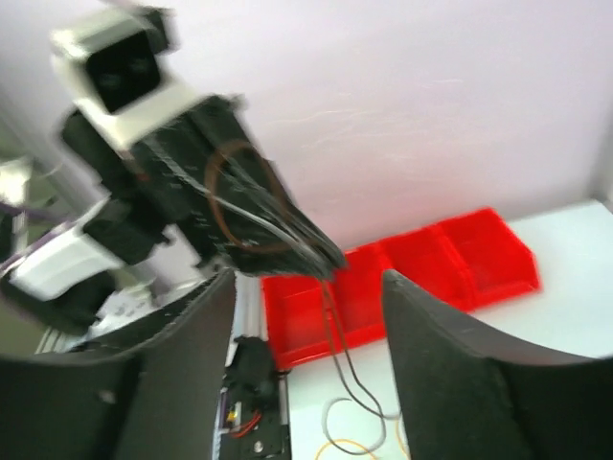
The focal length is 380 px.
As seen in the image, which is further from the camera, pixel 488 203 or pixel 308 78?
pixel 488 203

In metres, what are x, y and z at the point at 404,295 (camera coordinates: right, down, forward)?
(0.027, 0.018, 0.110)

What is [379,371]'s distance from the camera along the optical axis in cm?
64.2

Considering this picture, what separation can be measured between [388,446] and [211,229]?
0.498 metres

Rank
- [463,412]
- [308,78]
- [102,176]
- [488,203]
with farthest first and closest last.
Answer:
[488,203], [308,78], [102,176], [463,412]

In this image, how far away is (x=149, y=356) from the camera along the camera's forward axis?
6.9 centimetres

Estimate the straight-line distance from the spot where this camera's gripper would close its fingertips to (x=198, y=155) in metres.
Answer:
0.102

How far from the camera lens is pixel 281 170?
2.345 feet

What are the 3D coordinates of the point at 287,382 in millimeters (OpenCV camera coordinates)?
(-41, 268, 667)

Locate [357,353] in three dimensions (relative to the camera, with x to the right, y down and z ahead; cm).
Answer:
(8.4, 21.7, 67.5)

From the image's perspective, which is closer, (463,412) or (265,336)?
(463,412)

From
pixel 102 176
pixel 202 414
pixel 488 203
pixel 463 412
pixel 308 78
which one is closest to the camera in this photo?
pixel 463 412

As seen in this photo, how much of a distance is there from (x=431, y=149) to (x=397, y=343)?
659 millimetres

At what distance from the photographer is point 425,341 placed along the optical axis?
0.293 ft

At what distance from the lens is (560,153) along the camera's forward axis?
0.748m

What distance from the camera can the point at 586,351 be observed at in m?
0.586

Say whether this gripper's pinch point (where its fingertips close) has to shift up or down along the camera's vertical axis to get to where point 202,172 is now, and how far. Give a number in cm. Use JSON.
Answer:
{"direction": "up", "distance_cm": 5.0}

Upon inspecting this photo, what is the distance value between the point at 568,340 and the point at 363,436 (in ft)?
1.203

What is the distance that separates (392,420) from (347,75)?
553 mm

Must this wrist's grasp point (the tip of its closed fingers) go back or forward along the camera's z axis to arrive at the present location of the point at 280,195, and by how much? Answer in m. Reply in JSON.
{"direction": "forward", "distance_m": 0.055}

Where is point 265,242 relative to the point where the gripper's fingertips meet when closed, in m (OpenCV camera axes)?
(-0.024, -0.011, 0.061)

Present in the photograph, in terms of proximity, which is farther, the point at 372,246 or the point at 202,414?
the point at 372,246

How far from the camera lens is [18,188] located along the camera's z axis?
2.127ft

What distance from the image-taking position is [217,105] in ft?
0.709

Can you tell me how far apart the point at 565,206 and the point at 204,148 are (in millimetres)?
894

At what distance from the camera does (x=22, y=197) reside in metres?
0.656

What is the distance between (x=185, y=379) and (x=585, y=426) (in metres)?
0.077
